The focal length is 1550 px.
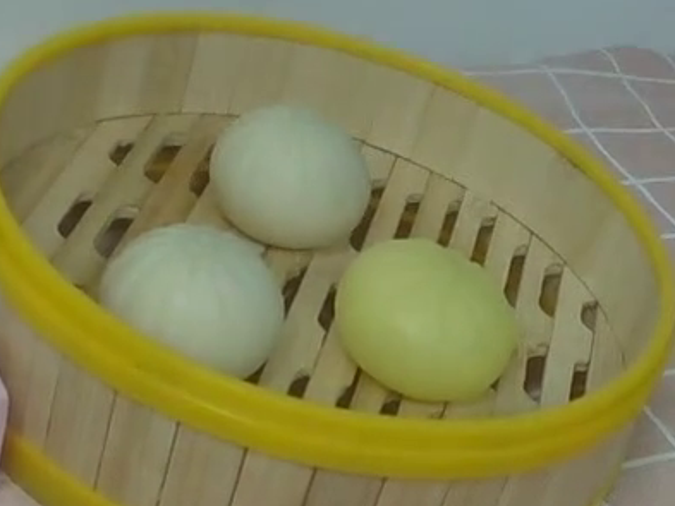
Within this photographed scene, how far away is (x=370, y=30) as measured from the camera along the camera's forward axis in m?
0.683

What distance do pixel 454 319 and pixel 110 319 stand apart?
0.110 metres

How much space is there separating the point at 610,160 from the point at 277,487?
0.345m

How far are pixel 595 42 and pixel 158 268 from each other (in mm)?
393

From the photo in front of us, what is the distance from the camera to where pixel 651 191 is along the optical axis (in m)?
0.680

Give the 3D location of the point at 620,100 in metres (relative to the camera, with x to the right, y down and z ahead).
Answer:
(0.137, -0.074, 0.749)

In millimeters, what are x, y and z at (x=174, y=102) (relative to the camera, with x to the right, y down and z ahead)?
(-57, -53, 561)

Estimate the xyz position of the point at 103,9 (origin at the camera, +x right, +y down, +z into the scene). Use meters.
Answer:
(-0.088, -0.092, 0.607)

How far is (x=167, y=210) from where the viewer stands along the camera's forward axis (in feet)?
1.695

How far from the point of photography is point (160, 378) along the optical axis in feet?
1.279

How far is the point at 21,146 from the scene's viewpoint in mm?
492

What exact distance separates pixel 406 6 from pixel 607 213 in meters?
0.192

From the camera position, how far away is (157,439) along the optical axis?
1.305ft

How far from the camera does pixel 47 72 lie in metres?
0.500

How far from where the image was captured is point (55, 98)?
51.0 centimetres

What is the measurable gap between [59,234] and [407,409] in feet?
0.395

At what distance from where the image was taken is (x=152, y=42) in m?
0.538

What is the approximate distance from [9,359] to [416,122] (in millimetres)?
211
